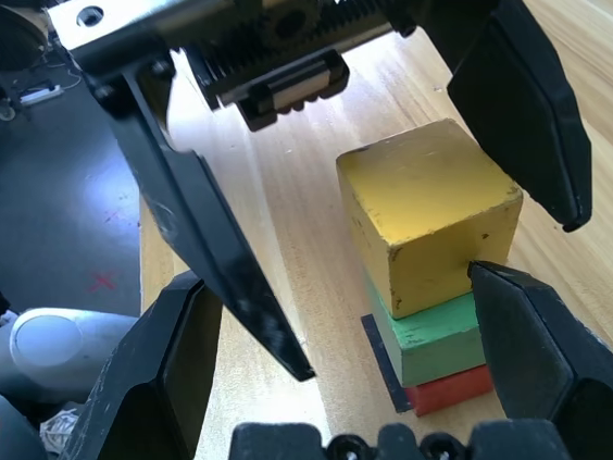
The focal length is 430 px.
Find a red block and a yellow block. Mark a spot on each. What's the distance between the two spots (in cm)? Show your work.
Red block: pixel (445, 392), depth ≈ 18.2 cm
Yellow block: pixel (433, 207), depth ≈ 11.6 cm
Offset across the image ≈ 7.6 cm
Depth offset = 18.2 - 11.6 = 6.6 cm
Straight-line distance = √(offset across the image² + depth offset²) = √(7.6² + 6.6²) = 10.1 cm
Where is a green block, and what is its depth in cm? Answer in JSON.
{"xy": [433, 343], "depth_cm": 13.8}
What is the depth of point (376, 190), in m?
0.124
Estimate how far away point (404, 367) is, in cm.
14.8
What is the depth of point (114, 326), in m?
0.471
